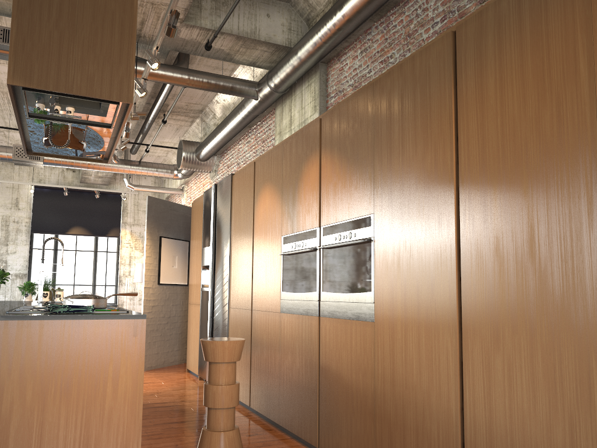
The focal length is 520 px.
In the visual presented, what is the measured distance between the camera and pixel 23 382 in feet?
8.77

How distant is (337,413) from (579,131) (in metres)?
2.80

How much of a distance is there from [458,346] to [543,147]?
119 cm

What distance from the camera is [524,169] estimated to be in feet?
8.48

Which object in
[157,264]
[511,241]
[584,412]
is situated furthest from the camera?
[157,264]

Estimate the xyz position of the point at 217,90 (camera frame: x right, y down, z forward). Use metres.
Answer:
(-1.15, -2.13, 7.35)

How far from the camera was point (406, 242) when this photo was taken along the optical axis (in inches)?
135

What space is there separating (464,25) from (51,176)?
49.1 feet

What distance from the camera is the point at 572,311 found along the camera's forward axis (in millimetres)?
2305

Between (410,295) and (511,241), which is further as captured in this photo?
(410,295)

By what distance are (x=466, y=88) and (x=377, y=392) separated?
2102mm

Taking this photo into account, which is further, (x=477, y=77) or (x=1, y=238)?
(x=1, y=238)

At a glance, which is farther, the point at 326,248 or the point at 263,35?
the point at 263,35

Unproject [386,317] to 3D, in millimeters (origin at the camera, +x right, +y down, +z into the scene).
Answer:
(616, 536, 3602)

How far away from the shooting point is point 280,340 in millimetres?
5301

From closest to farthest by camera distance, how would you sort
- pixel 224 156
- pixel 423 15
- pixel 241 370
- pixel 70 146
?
pixel 70 146
pixel 423 15
pixel 241 370
pixel 224 156

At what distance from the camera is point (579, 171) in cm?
231

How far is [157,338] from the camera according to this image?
9.48 m

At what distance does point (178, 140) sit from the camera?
522 inches

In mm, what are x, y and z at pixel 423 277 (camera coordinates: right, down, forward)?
(789, 231, 3261)

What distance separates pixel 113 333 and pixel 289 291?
247cm

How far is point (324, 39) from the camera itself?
579 cm

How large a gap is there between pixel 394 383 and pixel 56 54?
115 inches
